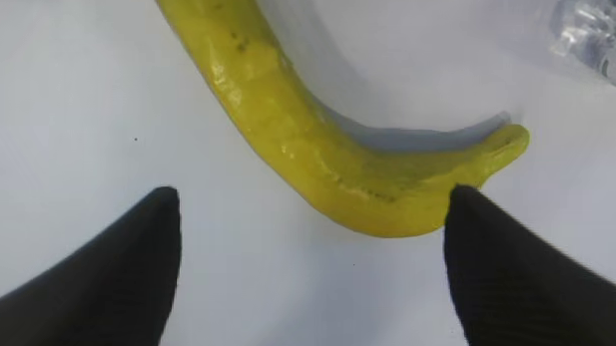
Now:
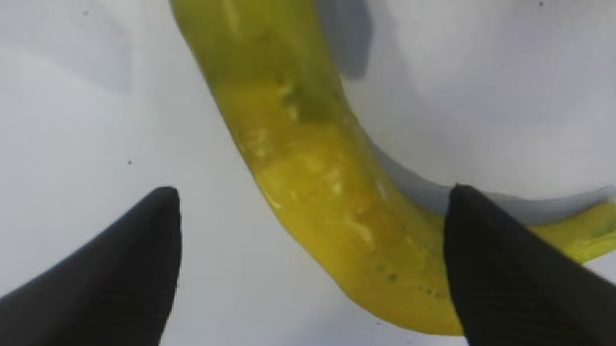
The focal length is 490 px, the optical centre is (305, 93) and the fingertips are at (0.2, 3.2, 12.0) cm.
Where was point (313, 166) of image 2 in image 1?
[267, 97]
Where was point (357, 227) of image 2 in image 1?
[306, 143]
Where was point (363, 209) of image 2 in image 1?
[308, 128]
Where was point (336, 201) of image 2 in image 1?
[288, 124]
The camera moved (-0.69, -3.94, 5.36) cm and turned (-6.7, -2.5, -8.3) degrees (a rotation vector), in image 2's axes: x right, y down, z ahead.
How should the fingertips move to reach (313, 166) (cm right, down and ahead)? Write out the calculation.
Match in image 1: (267, 97)
Lens distortion: small
With the camera's turn undone = (267, 97) rotated by (6.7, 2.5, 8.3) degrees = (292, 36)
Parallax in y = 36 - 166 = -130 px
Pixels from centre = 36 - 93 = -57 px
Depth = (focal length × move down - pixels from centre × move ahead) / parallax = (490 × (-3.94) - (-57) × 5.36) / (-130) = (-1930.6 - (-305.52)) / (-130) = -1625.08 / (-130) = 12.5 cm
Right of the camera = (x - centre x) × depth / focal length = (313 - 305) × 12.5 / 490 = 0.2 cm
Down from the camera = (y - centre y) × depth / focal length = (166 - 93) × 12.5 / 490 = 1.9 cm
Offset = (right, down, depth) - fingertips = (0.2, 1.9, 12.5) - (0.2, 3.2, 12.0) = (0.0, -1.3, 0.5) cm
Between the fingers? maybe
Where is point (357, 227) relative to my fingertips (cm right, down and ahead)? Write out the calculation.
Match in image 1: (306, 143)
Lens distortion: small
With the camera's turn undone = (306, 143) rotated by (6.7, 2.5, 8.3) degrees = (324, 87)
Parallax in y = 87 - 227 = -140 px
Pixels from centre = 87 - 93 = -6 px
Depth = (focal length × move down - pixels from centre × move ahead) / parallax = (490 × (-3.94) - (-6) × 5.36) / (-140) = (-1930.6 - (-32.16)) / (-140) = -1898.44 / (-140) = 13.6 cm
Right of the camera = (x - centre x) × depth / focal length = (357 - 305) × 13.6 / 490 = 1.4 cm
Down from the camera = (y - centre y) × depth / focal length = (227 - 93) × 13.6 / 490 = 3.7 cm
Offset = (right, down, depth) - fingertips = (1.4, 3.7, 13.6) - (0.2, 3.2, 12.0) = (1.2, 0.5, 1.6) cm
Between the fingers? maybe
